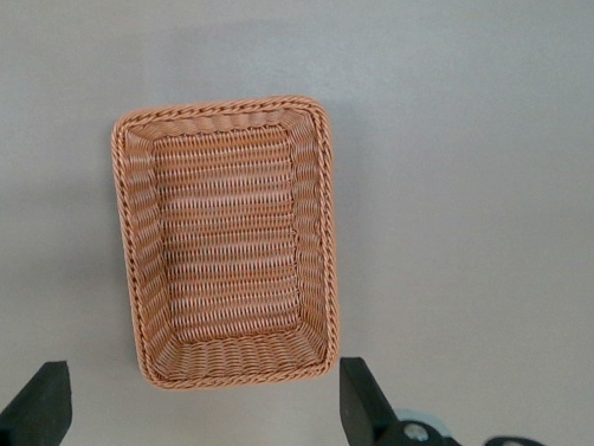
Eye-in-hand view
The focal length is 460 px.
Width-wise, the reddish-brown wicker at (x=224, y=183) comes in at 10 inches.
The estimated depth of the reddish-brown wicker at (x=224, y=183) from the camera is 23 inches.
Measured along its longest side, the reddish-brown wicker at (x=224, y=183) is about 13 inches.
